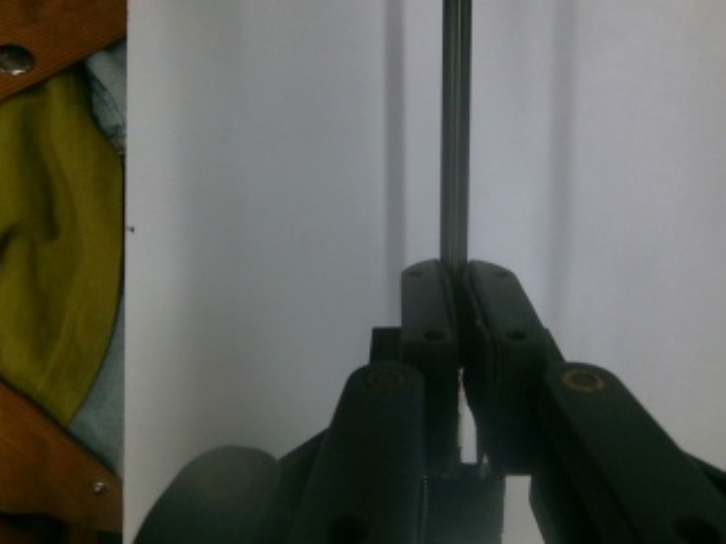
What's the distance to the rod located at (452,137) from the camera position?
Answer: 9.5 centimeters
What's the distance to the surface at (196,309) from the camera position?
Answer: 17.4 centimeters
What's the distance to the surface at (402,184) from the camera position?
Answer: 16.1 centimeters
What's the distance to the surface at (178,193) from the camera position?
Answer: 17.1 centimeters
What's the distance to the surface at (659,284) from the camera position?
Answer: 15.2 centimeters
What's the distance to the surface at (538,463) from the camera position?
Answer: 7.4 centimeters
